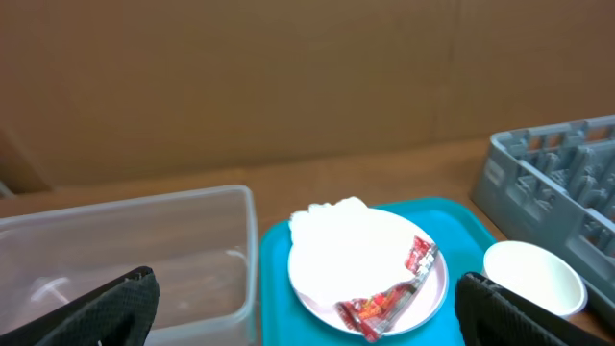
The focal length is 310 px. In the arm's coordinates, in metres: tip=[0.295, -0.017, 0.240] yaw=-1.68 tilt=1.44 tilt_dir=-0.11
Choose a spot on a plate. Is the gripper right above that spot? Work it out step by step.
Plate: pixel (421, 308)
Spot straight below the gripper: below the picture
Error right in the picture ~ 0.112 m
Error up in the picture ~ 0.142 m
Picture right, in the arm's axes = (cos(yaw), sin(yaw)) = (cos(-1.68), sin(-1.68)) = (-0.109, -0.994)
Picture up, in the arm's axes = (-sin(yaw), cos(yaw)) = (0.994, -0.109)
Move = error right * picture right + error up * picture up = 0.112 * (-0.109, -0.994) + 0.142 * (0.994, -0.109) = (0.129, -0.127) m
Target = tip + move = (0.295, -0.017) + (0.129, -0.127) = (0.424, -0.144) m
Length of the move = sqrt(0.129**2 + (-0.127)**2) = 0.181 m
Lined up (within 0.02 m)? 0.181 >= 0.02, so no
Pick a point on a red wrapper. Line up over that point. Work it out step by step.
Red wrapper: pixel (368, 313)
Spot straight below the gripper: below the picture
Error right in the picture ~ 0.051 m
Error up in the picture ~ 0.128 m
Picture right, in the arm's axes = (cos(yaw), sin(yaw)) = (cos(-1.68), sin(-1.68)) = (-0.109, -0.994)
Picture up, in the arm's axes = (-sin(yaw), cos(yaw)) = (0.994, -0.109)
Move = error right * picture right + error up * picture up = 0.051 * (-0.109, -0.994) + 0.128 * (0.994, -0.109) = (0.122, -0.065) m
Target = tip + move = (0.295, -0.017) + (0.122, -0.065) = (0.417, -0.082) m
Length of the move = sqrt(0.122**2 + (-0.065)**2) = 0.138 m
Lined up before moving (within 0.02 m)? 0.138 >= 0.02, so no
